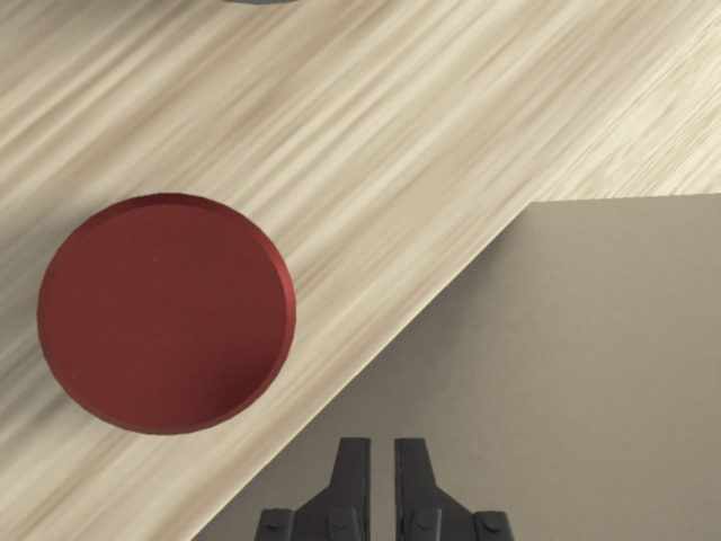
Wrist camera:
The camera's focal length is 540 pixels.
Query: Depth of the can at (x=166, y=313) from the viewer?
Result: The depth is 181 mm.
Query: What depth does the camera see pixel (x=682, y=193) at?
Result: I'd estimate 1286 mm.
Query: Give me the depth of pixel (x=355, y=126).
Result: 228 mm or so.
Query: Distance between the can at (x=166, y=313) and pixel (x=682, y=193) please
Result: Somewhere around 1400 mm.
